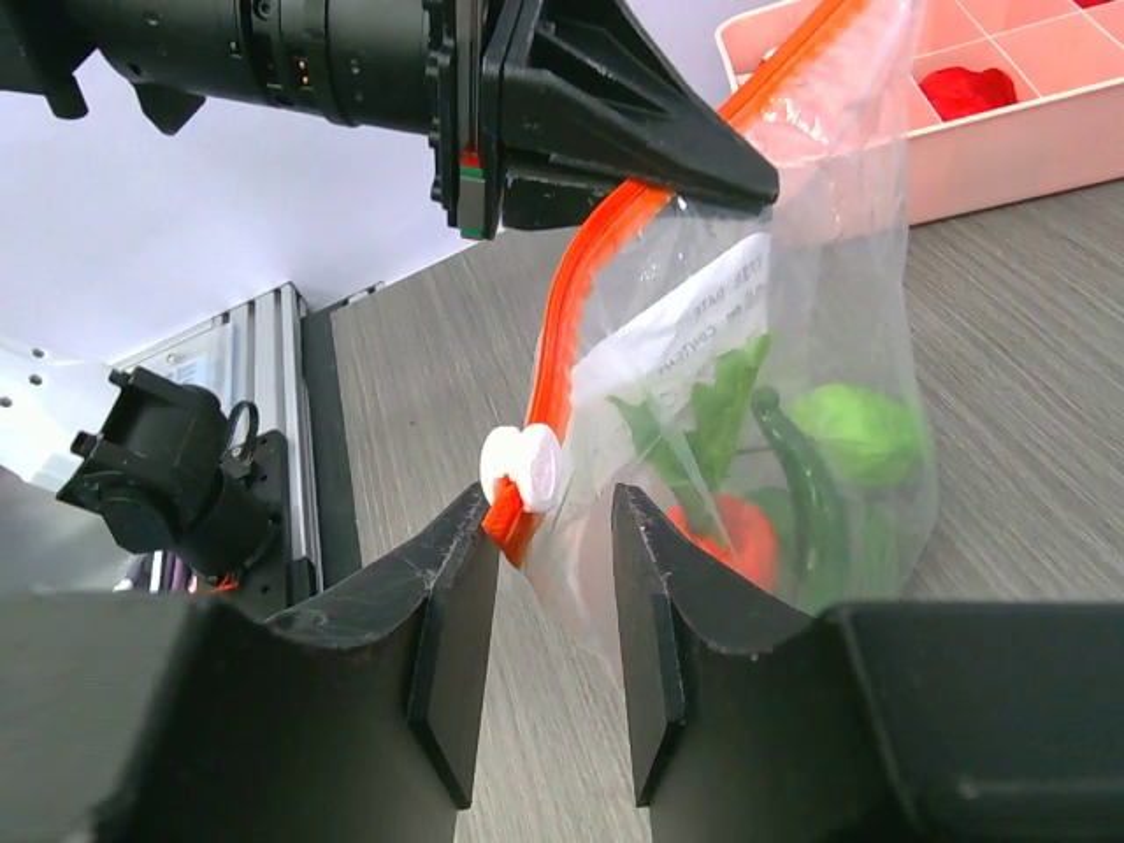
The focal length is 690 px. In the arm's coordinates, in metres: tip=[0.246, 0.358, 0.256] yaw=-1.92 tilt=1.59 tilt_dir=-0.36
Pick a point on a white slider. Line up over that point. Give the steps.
White slider: at (524, 469)
Spot straight below the gripper: (574, 546)
Offset right in the image ≈ -0.006 m
Offset up in the image ≈ 0.008 m
Image right, in the arm's axes = (cos(yaw), sin(yaw)) = (cos(-1.92), sin(-1.92)) = (-0.342, -0.940)
Image up, in the arm's axes = (-sin(yaw), cos(yaw)) = (0.940, -0.342)
Move = offset right × image right + offset up × image up = -0.006 × (-0.342, -0.940) + 0.008 × (0.940, -0.342) = (0.010, 0.003) m
Target = tip + move = (0.246, 0.358) + (0.010, 0.003) = (0.256, 0.361) m
Distance to move = √(0.010² + 0.003²) = 0.010 m
Lined up already (within 0.02 m)? 0.010 < 0.02, so yes
